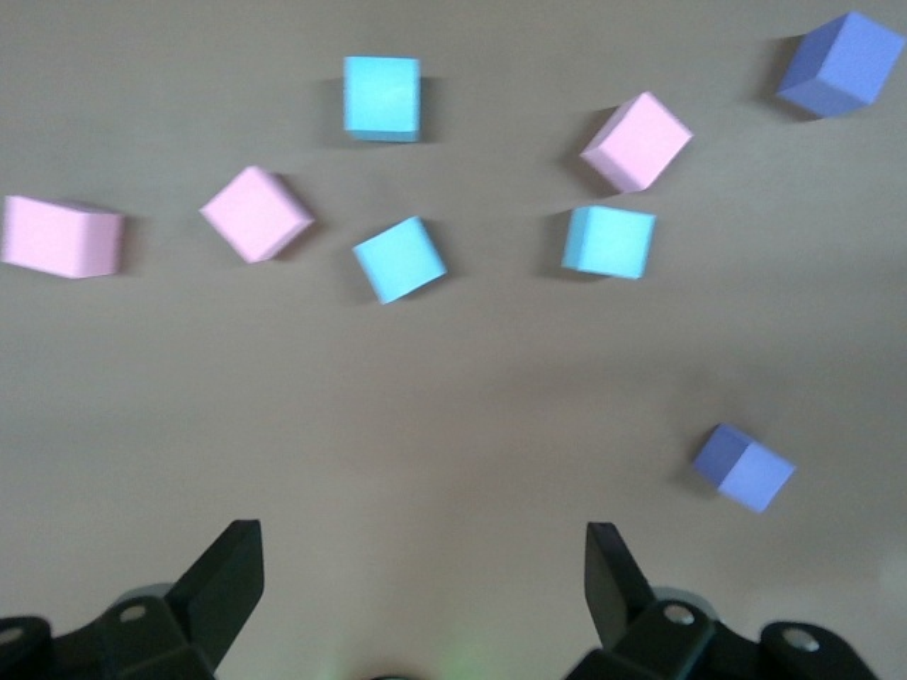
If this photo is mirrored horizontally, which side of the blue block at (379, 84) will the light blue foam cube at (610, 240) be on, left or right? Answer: Left
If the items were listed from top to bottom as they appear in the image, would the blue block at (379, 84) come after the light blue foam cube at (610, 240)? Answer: No
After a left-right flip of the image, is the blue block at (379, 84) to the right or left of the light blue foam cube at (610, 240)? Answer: Right
